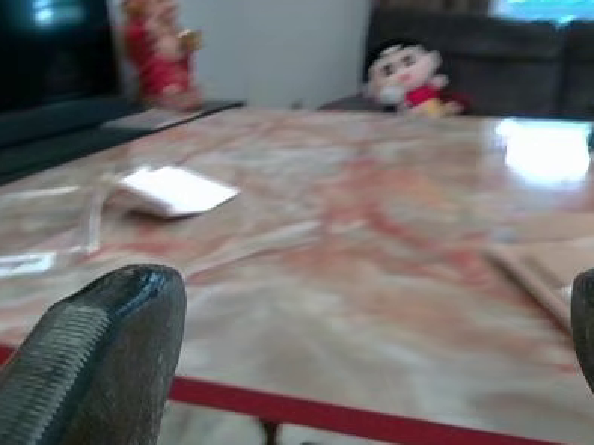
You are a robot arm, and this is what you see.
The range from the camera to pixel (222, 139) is 90.8 centimetres.
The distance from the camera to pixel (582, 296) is 9.5 centimetres.
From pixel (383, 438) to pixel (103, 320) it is 24.5 centimetres.
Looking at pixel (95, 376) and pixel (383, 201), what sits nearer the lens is pixel (95, 376).
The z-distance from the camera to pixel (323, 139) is 89.5 centimetres.
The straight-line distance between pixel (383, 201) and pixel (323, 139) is 31.8 centimetres.
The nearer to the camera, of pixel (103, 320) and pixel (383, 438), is pixel (103, 320).
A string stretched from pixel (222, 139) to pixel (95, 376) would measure 85.7 centimetres.
